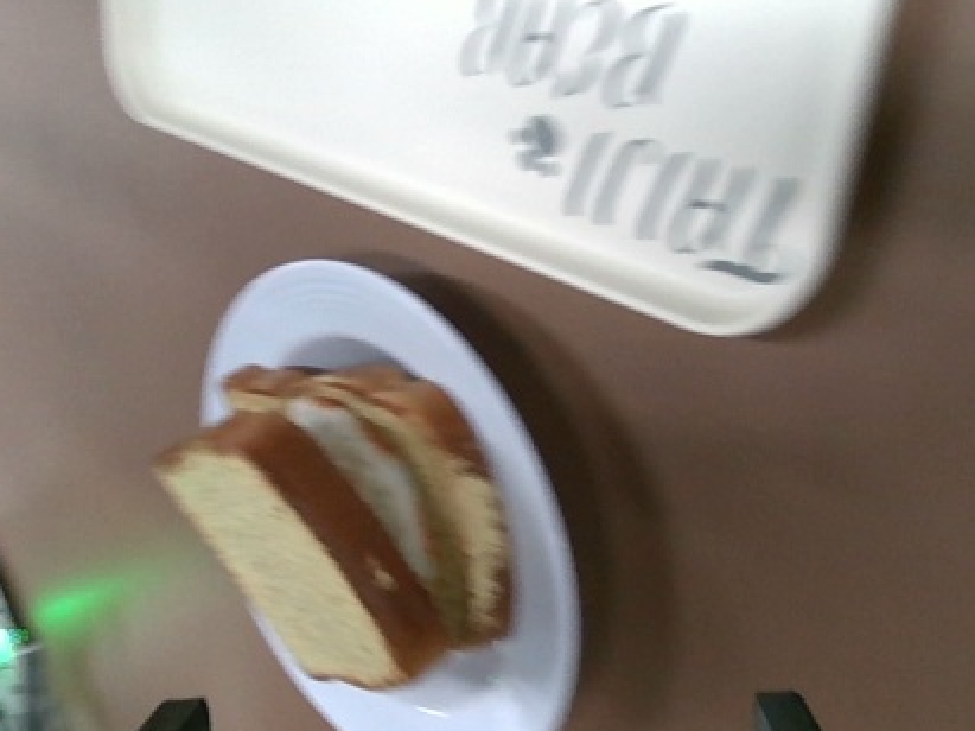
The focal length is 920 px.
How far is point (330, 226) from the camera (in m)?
0.387
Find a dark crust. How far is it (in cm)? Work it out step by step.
Location: (285, 454)
Edges: (207, 430), (441, 624)
Apparent span = sqrt((441 - 207)**2 + (624 - 430)**2) = 304 px
Actual span ~ 10.2 cm
Depth = focal length * actual span / apparent span = 920 * 10.2 / 304 = 30.9 cm
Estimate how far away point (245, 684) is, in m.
0.548
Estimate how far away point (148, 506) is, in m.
0.576
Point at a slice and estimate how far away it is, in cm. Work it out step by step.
Location: (285, 523)
Edges: (215, 428), (402, 679)
Apparent span = sqrt((402 - 215)**2 + (679 - 428)**2) = 313 px
Actual span ~ 10.4 cm
Depth = focal length * actual span / apparent span = 920 * 10.4 / 313 = 30.6 cm
